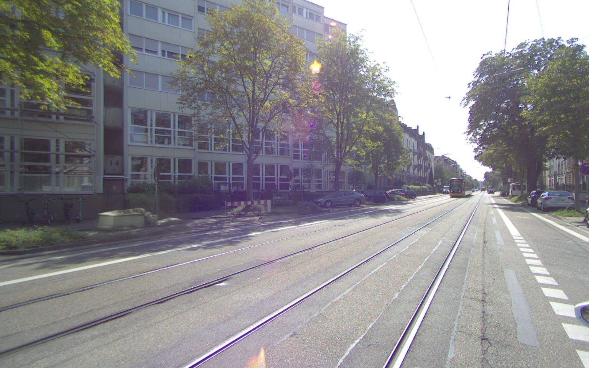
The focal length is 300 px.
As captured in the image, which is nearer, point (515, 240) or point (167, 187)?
point (515, 240)

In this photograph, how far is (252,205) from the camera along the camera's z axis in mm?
18469

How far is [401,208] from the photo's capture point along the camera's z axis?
2027 centimetres

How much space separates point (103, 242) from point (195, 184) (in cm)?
1299

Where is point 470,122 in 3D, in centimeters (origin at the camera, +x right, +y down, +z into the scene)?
(1785, -628, 3097)

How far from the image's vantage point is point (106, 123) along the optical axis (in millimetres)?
24555

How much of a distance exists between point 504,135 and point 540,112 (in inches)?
714

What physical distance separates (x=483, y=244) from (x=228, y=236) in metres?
6.95

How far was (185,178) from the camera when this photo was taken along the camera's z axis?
2443cm

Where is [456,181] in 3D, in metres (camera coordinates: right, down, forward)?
(29.05, -0.79, 54.95)

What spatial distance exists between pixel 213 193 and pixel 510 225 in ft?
57.2

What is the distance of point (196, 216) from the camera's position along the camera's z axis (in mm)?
16668

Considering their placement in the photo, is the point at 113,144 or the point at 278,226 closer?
the point at 278,226

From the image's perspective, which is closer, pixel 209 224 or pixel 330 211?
pixel 209 224

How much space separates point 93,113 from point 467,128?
3832 cm

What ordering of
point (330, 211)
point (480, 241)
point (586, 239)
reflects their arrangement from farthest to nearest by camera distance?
point (330, 211)
point (586, 239)
point (480, 241)

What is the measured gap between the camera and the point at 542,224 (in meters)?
12.0

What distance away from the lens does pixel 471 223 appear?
39.0 ft

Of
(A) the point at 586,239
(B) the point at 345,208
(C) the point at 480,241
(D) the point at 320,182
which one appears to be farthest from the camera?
(D) the point at 320,182

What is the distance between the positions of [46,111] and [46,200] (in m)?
4.64

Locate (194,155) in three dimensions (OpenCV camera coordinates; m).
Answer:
(-9.12, -2.65, 26.91)

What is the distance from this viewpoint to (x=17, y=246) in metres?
7.09

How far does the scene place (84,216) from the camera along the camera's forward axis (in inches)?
620
